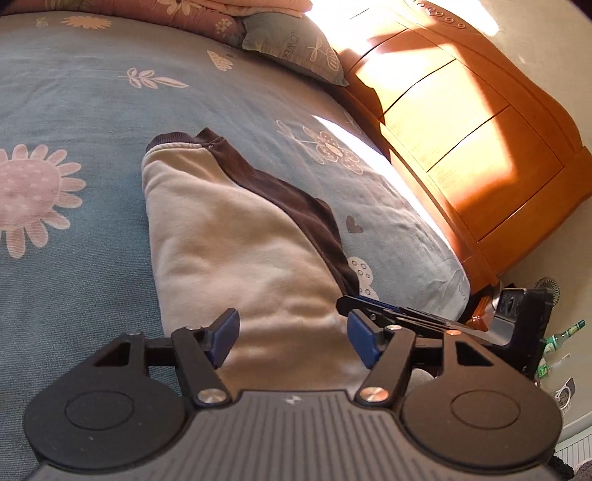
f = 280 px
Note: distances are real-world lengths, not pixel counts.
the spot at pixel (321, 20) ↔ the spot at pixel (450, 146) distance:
90 cm.
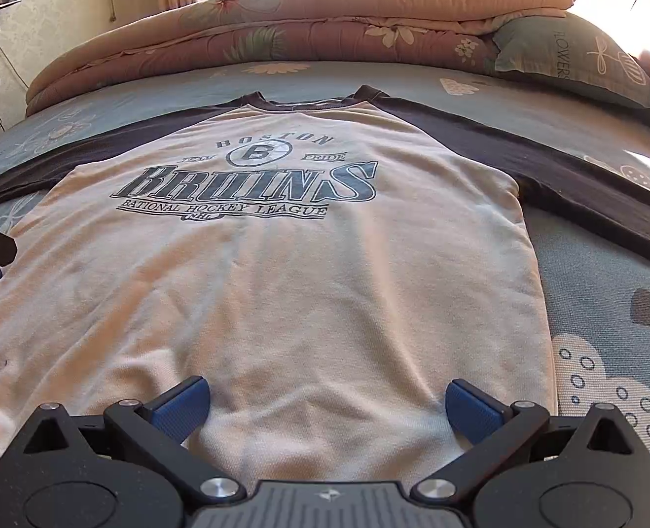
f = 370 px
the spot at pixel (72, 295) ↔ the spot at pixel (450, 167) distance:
29 cm.
